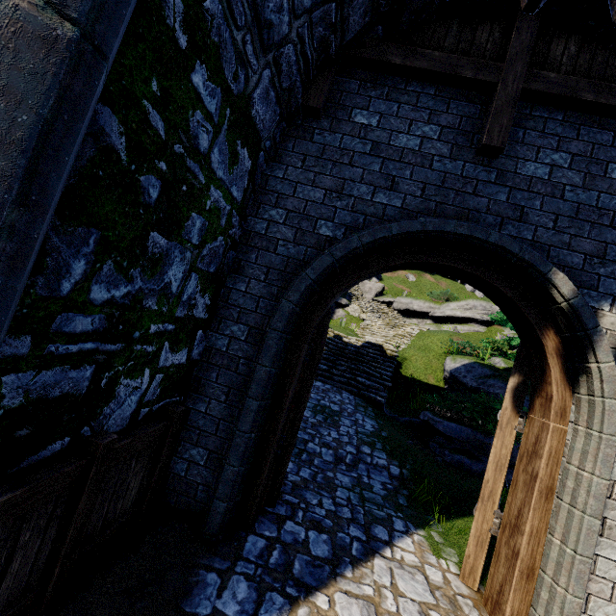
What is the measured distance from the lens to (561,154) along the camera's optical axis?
350 cm

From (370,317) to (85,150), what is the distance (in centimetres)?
2084

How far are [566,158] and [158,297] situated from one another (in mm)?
4554

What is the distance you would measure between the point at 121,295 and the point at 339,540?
3.78 meters

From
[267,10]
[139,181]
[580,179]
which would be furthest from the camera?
[580,179]

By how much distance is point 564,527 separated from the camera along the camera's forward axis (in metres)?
2.98

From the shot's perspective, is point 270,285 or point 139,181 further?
point 270,285

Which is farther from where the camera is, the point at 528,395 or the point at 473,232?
the point at 528,395

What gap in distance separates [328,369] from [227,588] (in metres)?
9.72

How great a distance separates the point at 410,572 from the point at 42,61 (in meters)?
5.17

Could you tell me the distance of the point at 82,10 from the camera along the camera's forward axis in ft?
3.75

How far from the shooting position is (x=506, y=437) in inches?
148

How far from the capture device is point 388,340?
1812 cm

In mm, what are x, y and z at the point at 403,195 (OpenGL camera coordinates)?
(1125, 1318, -3619)

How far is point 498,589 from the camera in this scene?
130 inches

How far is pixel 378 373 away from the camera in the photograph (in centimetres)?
1263

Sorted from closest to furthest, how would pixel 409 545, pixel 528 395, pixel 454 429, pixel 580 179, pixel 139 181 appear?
pixel 139 181 < pixel 580 179 < pixel 409 545 < pixel 454 429 < pixel 528 395

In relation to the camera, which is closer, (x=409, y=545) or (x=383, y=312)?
(x=409, y=545)

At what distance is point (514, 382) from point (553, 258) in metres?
1.57

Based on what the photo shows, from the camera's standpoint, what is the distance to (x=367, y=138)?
3742 millimetres

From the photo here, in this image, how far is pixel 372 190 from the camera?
3664 millimetres

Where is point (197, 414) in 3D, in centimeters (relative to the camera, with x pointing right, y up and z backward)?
(-127, -123, -356)

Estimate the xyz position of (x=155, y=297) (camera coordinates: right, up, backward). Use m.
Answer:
(-1.22, 0.08, -2.46)
